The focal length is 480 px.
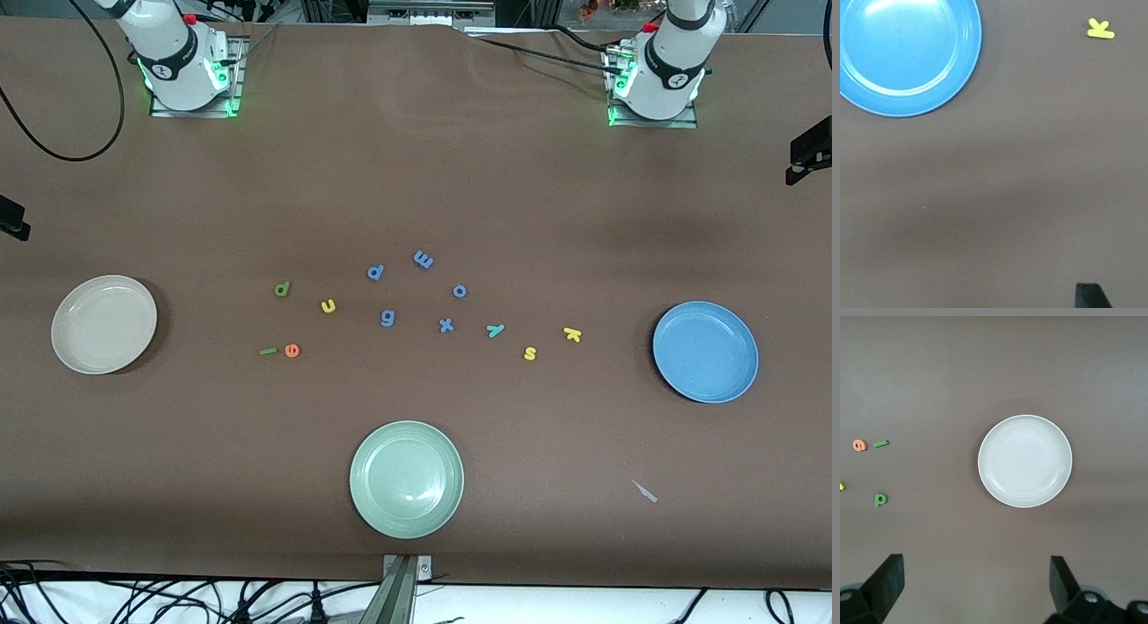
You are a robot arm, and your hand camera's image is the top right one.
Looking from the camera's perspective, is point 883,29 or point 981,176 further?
point 981,176

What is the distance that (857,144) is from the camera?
1.932 ft

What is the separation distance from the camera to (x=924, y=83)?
57.0cm

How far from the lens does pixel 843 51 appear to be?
1.805 feet

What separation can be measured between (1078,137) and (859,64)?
0.290 metres

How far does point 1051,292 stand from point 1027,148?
0.671 feet

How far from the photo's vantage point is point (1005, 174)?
61.6 centimetres

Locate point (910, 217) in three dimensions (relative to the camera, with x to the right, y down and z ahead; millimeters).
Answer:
(-109, 81, 618)

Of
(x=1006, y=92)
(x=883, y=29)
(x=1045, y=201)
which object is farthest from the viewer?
(x=1045, y=201)

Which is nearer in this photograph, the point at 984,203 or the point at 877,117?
the point at 877,117

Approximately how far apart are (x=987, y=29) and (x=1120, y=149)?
0.757ft

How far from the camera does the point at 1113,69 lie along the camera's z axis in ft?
1.958

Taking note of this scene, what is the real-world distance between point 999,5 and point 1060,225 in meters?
0.295

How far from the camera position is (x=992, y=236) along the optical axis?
0.636 meters

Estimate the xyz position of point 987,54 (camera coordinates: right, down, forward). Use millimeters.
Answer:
(-9, -123, 577)

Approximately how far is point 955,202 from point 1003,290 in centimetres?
14.0

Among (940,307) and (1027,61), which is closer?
(1027,61)

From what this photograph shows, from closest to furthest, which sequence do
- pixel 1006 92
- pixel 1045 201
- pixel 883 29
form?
pixel 883 29, pixel 1006 92, pixel 1045 201

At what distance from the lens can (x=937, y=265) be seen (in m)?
0.639

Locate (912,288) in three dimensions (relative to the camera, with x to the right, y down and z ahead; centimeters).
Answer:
(-10.9, 18.0, 64.3)

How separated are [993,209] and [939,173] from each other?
3.37 inches

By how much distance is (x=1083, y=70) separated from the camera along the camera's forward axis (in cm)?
59.4

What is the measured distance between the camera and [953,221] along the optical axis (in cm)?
62.5
